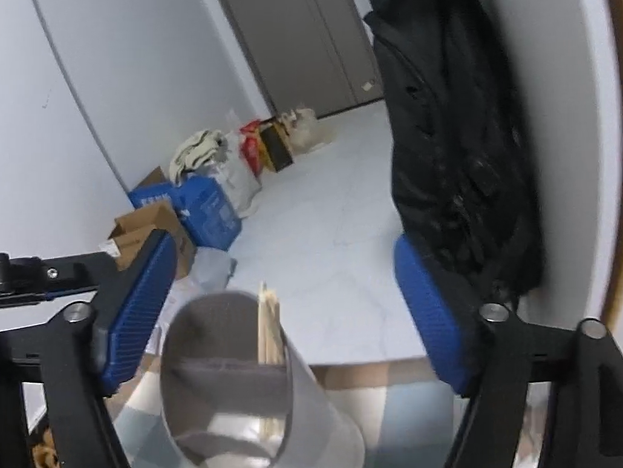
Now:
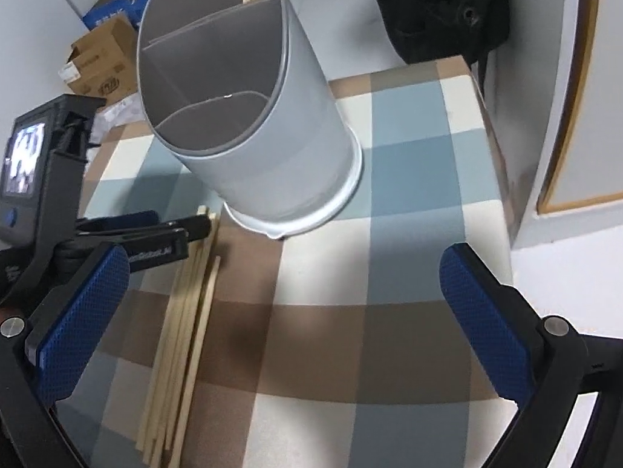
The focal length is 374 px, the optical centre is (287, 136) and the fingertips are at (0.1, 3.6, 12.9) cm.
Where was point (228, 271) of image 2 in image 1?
out of view
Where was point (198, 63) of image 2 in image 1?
[216, 389]
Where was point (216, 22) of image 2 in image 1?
[231, 374]
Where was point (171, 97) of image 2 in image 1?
[191, 405]
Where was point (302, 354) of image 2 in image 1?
out of view
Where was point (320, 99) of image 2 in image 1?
[323, 438]
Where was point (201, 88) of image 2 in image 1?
[219, 403]
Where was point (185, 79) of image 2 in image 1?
[204, 395]
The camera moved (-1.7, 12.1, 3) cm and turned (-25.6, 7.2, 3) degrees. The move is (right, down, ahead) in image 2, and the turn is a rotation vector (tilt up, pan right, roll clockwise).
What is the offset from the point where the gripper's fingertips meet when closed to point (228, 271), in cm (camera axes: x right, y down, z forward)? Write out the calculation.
In image 1: out of view, so can't triangulate
Estimated depth: about 26.4 cm
Right of the camera: about -4.4 cm
Down from the camera: about 10.1 cm
Offset = (right, down, depth) - fingertips = (-4.4, 10.1, 26.4) - (0.1, 3.6, 12.9) = (-4.5, 6.5, 13.5) cm
Between the fingers? no
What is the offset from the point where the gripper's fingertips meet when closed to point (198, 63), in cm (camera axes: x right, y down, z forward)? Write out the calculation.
In image 1: (216, 389)
Lens distortion: too large to triangulate
Estimated depth: about 23.8 cm
Right of the camera: about -5.9 cm
Down from the camera: about -4.8 cm
Offset = (right, down, depth) - fingertips = (-5.9, -4.8, 23.8) - (0.1, 3.6, 12.9) = (-6.0, -8.4, 10.9) cm
Between the fingers? no
